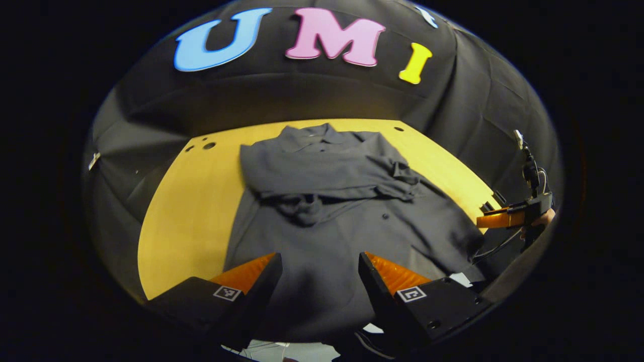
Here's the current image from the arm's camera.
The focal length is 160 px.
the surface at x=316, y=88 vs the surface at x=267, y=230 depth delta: 10.7 inches
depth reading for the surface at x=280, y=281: 7.0 inches
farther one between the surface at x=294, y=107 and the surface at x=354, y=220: the surface at x=294, y=107
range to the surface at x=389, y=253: 8.6 inches
